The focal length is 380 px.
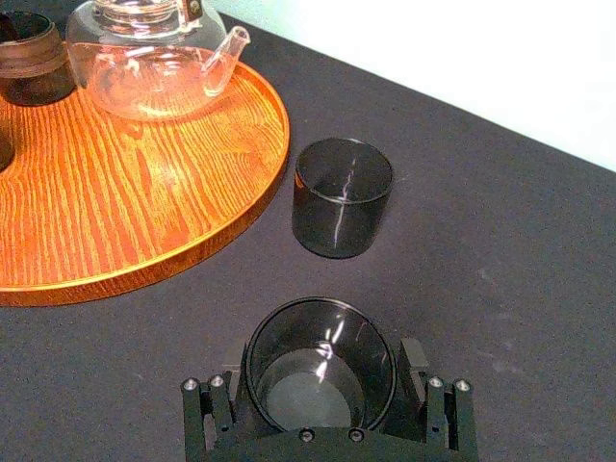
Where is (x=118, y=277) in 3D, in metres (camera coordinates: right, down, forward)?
(-0.115, 0.025, 0.227)

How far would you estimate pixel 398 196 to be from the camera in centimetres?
31.8

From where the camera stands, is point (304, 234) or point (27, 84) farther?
point (27, 84)

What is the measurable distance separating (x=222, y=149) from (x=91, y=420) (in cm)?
22.6

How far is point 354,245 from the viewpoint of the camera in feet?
0.86

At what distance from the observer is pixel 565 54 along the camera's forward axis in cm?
34.0

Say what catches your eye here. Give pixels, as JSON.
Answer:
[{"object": "glass", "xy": [322, 395]}]

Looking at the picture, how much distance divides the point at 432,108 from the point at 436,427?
0.35 metres

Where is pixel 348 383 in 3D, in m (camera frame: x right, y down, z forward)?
(0.020, 0.076, 0.196)

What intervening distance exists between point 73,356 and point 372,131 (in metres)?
0.31

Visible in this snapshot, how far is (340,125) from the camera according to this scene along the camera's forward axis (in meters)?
0.38

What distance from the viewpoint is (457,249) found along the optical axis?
286mm

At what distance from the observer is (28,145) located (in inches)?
12.65

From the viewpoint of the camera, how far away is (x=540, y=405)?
0.705 ft

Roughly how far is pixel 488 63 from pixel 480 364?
0.31 m

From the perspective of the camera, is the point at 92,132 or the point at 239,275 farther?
the point at 92,132

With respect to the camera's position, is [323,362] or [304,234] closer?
[323,362]

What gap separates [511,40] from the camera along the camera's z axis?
1.172 feet
